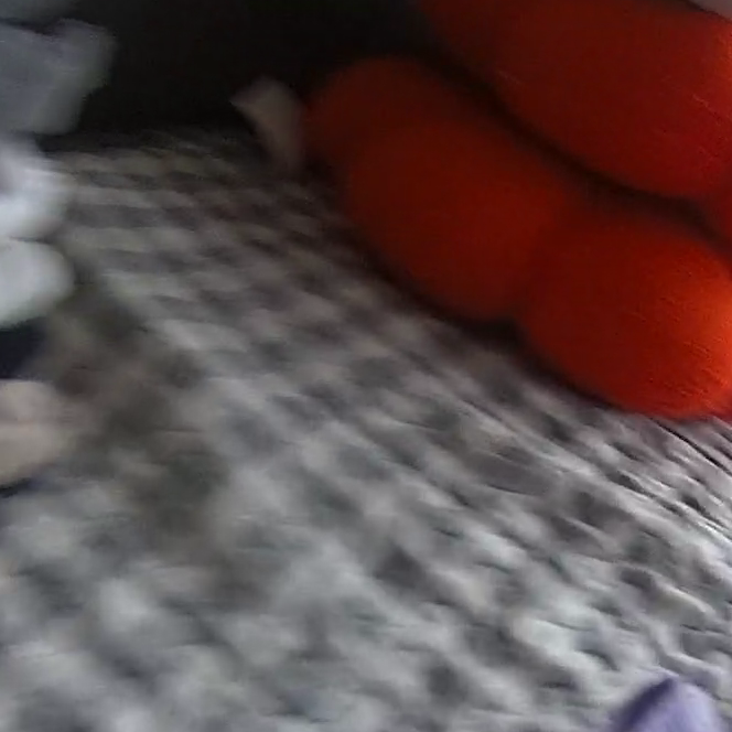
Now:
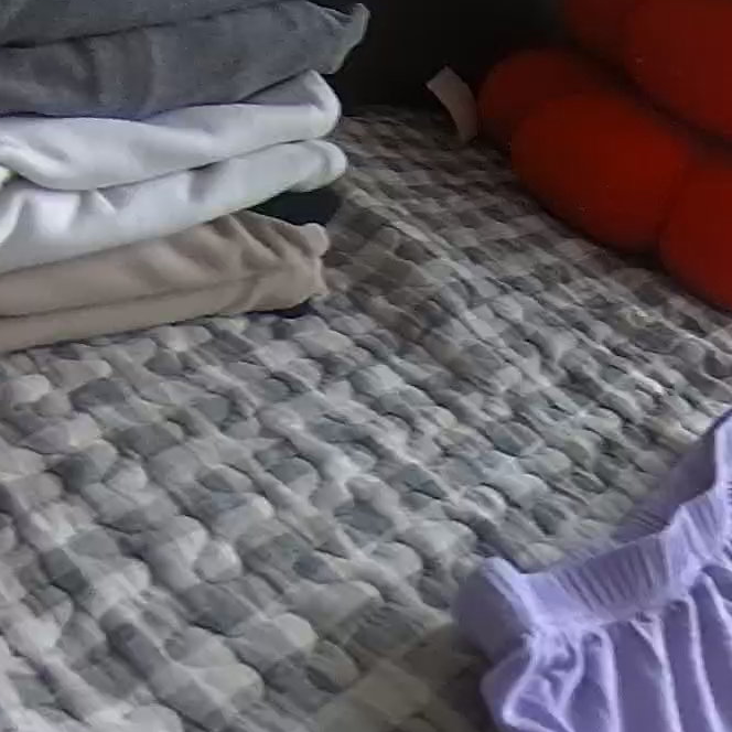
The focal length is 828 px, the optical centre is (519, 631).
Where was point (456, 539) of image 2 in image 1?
out of view
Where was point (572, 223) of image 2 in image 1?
[411, 289]
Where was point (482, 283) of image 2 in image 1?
[272, 411]
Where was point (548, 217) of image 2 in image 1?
[381, 282]
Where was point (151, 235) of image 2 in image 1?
out of view
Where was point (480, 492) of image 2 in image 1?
out of view
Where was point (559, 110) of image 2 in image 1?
[401, 140]
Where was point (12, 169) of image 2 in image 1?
out of view
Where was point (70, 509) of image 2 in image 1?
out of view
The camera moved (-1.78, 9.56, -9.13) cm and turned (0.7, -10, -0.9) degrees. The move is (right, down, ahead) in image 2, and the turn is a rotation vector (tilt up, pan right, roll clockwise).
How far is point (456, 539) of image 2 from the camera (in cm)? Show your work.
Match in image 1: out of view, so can't triangulate
Depth by eye ≈ 27.5 cm
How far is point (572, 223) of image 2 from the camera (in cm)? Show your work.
Match in image 1: (411, 289)
Lens distortion: too large to triangulate
Depth by eye ≈ 48.7 cm
